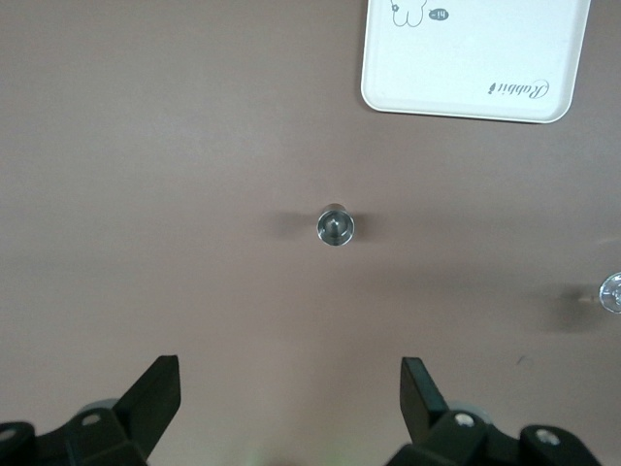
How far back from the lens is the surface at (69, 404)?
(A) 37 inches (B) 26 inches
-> (B) 26 inches
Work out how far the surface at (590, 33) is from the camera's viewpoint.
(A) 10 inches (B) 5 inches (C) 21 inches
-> (C) 21 inches
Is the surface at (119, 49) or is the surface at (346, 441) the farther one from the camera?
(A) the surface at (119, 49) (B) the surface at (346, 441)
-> (B) the surface at (346, 441)
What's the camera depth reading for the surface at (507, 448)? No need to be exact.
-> 4 inches
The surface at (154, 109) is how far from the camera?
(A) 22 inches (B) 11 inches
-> (A) 22 inches
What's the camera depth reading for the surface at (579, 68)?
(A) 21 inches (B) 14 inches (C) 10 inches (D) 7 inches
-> (A) 21 inches
